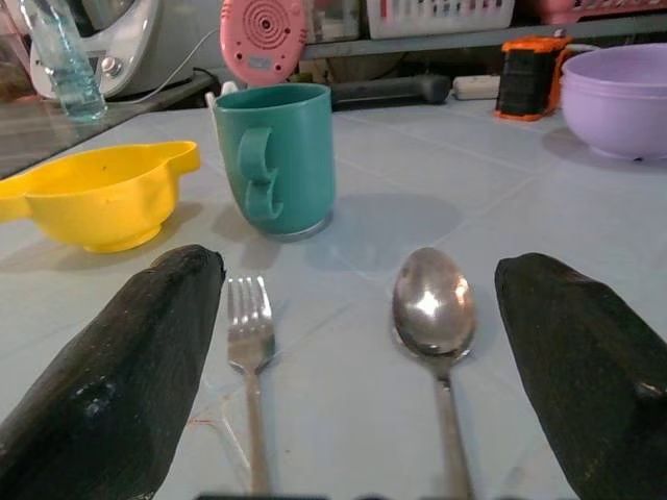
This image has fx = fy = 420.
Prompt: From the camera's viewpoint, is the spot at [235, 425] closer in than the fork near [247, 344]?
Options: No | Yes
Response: Yes

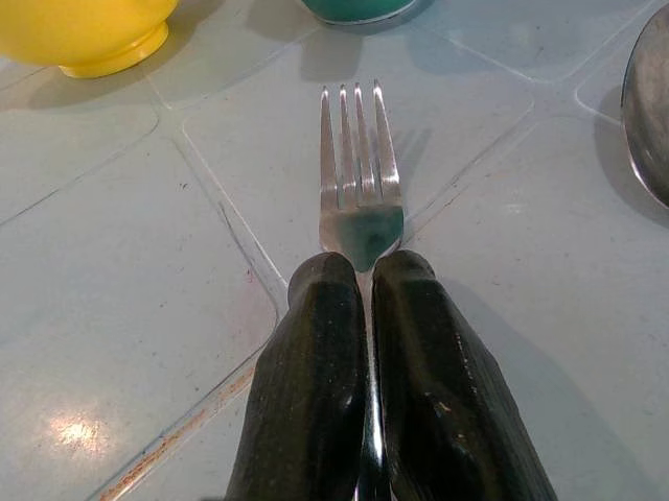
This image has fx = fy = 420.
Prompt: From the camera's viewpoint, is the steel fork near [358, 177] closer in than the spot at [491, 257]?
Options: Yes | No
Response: No

